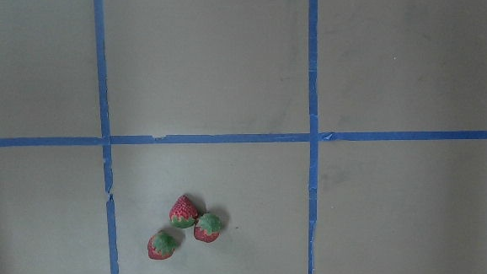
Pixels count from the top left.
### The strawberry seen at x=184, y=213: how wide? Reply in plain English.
Somewhere near 1.3 inches.

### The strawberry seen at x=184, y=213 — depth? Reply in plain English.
That's 17.5 inches.

